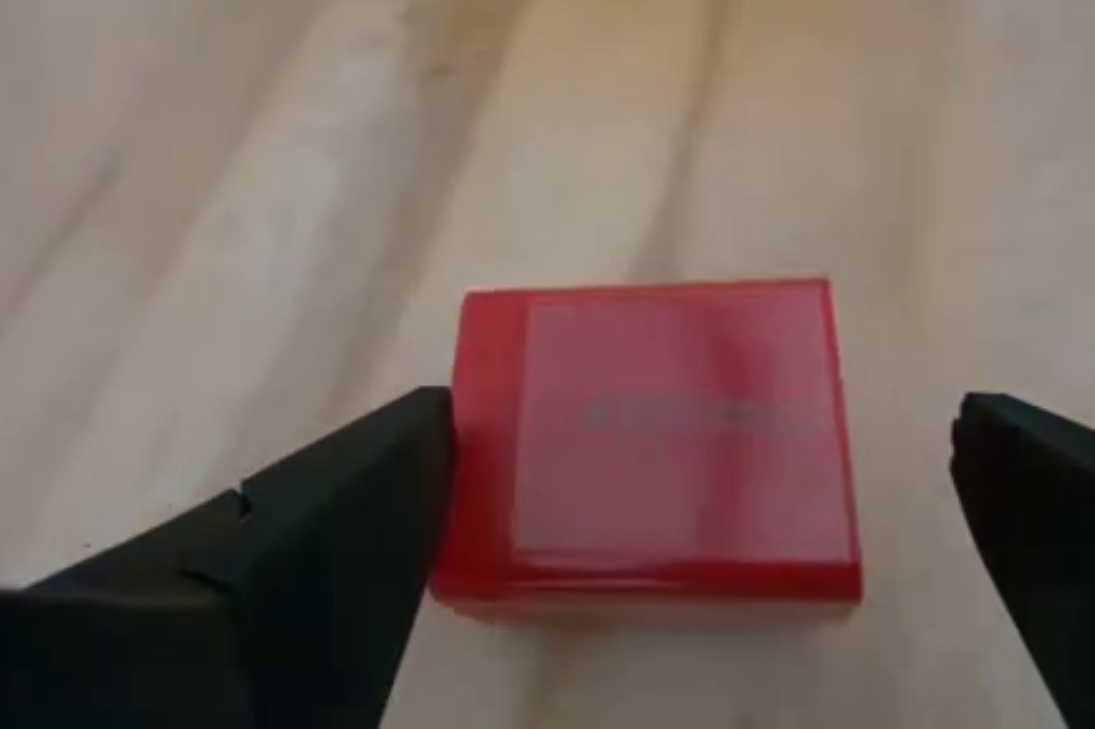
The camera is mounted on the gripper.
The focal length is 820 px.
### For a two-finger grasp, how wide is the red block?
Around 5.0 centimetres

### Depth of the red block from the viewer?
Around 10.3 centimetres

